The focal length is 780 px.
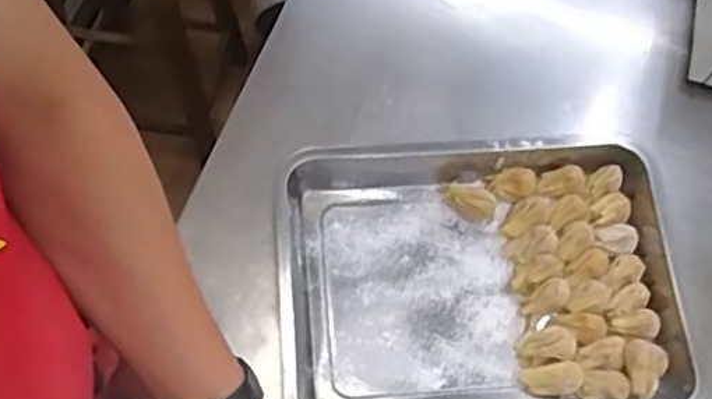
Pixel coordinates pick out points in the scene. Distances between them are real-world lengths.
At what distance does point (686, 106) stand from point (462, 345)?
33.3 centimetres

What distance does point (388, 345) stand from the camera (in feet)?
2.213

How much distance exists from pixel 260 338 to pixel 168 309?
0.673 ft

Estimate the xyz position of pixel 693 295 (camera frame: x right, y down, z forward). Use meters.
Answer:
(0.303, 0.086, 0.712)

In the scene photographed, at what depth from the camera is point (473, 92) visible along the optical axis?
800mm

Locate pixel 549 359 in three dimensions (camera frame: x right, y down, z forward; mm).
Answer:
(162, 134, 657)

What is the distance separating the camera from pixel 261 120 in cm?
76.6

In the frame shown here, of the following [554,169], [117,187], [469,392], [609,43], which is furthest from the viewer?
[609,43]

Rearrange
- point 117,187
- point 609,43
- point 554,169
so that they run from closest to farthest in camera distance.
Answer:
point 117,187, point 554,169, point 609,43

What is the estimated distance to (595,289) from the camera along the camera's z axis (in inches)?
26.83

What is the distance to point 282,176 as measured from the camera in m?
0.678

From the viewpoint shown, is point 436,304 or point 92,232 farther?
point 436,304

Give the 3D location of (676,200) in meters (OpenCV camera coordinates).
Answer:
(0.303, 0.001, 0.748)

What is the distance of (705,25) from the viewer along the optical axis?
0.809 m

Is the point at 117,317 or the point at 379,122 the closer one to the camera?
the point at 117,317

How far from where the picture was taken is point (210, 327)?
19.10 inches

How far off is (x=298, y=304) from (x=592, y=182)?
0.289m

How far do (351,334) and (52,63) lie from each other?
366mm

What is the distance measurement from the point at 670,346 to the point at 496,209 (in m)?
0.187

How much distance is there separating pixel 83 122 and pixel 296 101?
1.274 ft

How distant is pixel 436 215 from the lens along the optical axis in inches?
28.27

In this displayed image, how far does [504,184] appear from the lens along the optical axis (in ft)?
2.368
